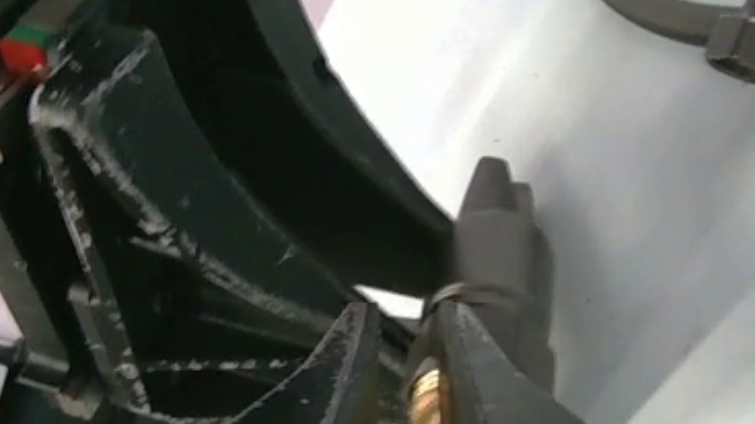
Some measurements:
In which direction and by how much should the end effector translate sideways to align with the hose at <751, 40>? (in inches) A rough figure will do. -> right: 4 inches
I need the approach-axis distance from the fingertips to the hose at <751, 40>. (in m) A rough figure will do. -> 0.09 metres
